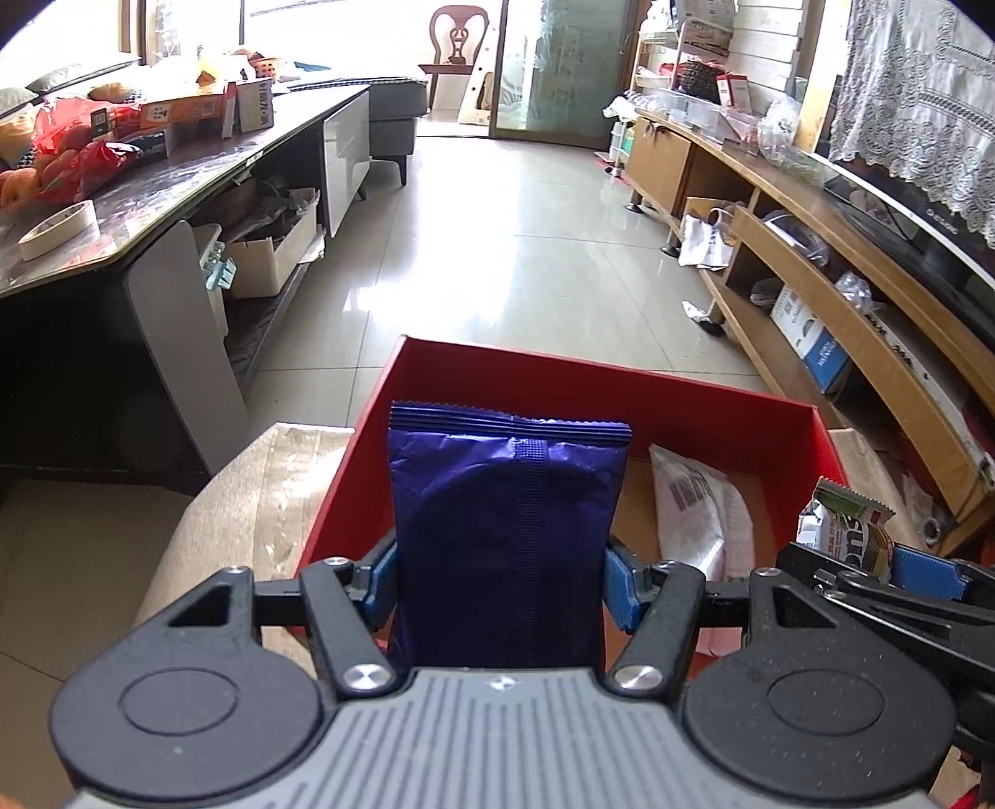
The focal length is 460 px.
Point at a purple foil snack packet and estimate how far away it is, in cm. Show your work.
Position in the image: (507, 529)
Opposite edges: (397, 535), (604, 551)
Apparent span = √((604 - 397)² + (551 - 535)²) = 208 px
Actual span ≈ 5.9 cm
Depth = focal length × actual span / apparent span = 460 × 5.9 / 208 = 13.0 cm
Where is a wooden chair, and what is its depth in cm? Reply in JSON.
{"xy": [457, 37], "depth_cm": 236.4}
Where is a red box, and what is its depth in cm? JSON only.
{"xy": [684, 398], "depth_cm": 27.0}
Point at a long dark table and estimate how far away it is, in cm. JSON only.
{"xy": [186, 167], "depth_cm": 38.5}
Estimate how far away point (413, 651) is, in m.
0.124
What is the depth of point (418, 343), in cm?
26.7
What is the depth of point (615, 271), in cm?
109.5
